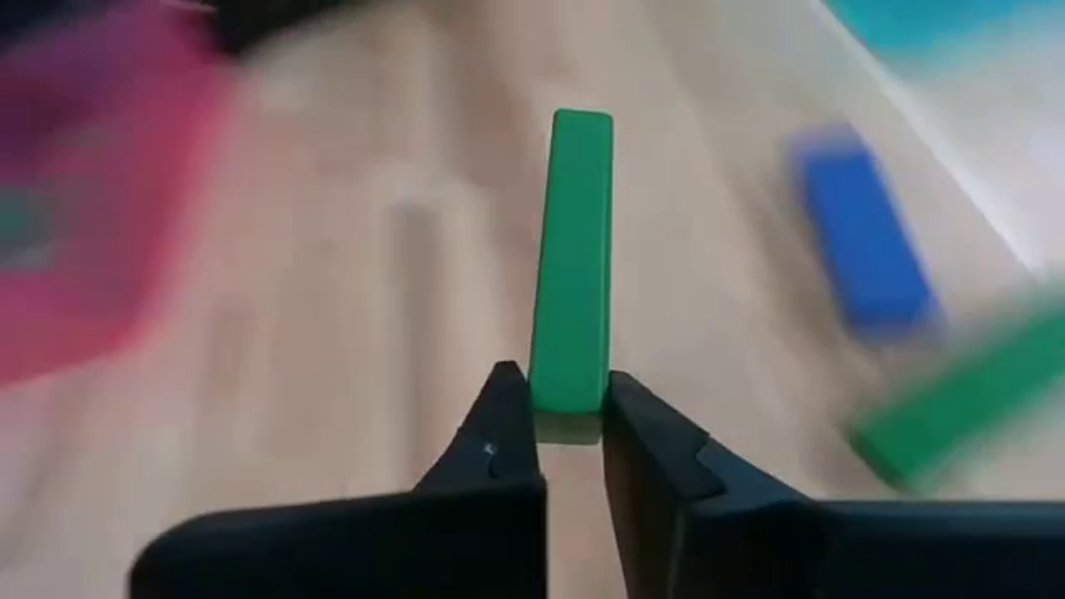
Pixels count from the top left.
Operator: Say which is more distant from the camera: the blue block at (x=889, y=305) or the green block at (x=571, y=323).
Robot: The blue block
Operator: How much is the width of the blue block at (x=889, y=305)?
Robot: 26 mm
